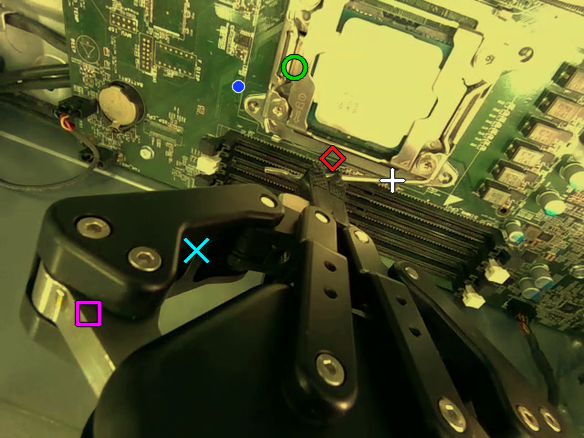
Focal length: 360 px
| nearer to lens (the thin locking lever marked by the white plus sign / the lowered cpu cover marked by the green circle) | The lowered cpu cover |
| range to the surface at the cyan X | 10 centimeters |
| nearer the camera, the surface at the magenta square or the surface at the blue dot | The surface at the magenta square |
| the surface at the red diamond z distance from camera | 17 centimeters |
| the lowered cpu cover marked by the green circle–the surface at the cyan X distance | 9 centimeters |
